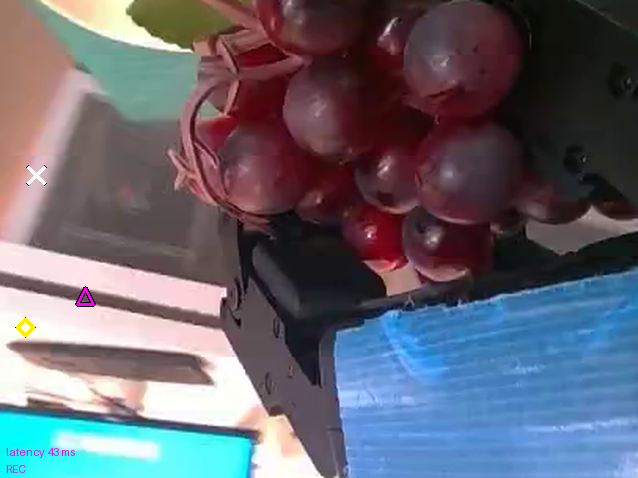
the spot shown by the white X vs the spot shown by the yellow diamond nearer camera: spot shown by the yellow diamond
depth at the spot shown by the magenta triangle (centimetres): 118
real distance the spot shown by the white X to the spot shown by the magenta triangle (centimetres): 57
